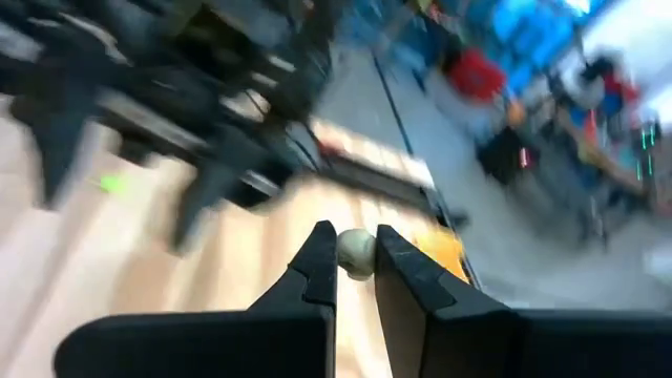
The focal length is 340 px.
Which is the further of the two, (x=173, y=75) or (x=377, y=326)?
(x=377, y=326)

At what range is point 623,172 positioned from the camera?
9.800 feet

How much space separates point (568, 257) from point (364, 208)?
329.2cm

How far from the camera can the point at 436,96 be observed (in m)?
4.341

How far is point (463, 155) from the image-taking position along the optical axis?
11.622 feet

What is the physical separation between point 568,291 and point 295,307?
128.60 inches

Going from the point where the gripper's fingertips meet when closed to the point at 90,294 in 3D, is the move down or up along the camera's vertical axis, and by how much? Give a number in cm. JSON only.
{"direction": "down", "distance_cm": 7.2}

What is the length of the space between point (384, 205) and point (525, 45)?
4611mm

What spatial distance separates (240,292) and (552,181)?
407.2 centimetres

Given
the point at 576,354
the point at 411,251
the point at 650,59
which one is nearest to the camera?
the point at 576,354

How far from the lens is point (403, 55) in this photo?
433.5cm

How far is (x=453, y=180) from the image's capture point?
9.780 feet

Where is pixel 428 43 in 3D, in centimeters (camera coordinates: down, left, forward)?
(-181.5, -118.8, 425.6)

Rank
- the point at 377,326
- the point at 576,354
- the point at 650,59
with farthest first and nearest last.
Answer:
the point at 650,59, the point at 377,326, the point at 576,354

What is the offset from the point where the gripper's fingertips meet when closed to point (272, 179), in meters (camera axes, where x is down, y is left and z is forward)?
(-0.025, 0.052, 0.121)

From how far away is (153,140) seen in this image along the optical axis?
0.650 ft

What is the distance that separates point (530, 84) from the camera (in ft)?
14.225

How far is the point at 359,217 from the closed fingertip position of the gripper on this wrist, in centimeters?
45.1

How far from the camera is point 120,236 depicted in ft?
1.106

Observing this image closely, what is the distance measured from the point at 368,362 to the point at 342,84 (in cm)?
302.5

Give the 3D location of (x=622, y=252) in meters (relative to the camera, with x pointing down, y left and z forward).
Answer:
(0.672, -3.053, 3.582)

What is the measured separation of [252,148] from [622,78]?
14.263 feet

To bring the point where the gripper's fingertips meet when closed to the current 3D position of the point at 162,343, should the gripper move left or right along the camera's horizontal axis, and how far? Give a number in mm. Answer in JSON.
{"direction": "left", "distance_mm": 29}

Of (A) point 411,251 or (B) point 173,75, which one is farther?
(B) point 173,75

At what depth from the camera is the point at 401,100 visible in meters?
3.698

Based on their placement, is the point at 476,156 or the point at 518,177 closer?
the point at 518,177

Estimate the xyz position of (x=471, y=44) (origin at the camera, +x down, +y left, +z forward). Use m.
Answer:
(-1.828, -1.751, 4.308)
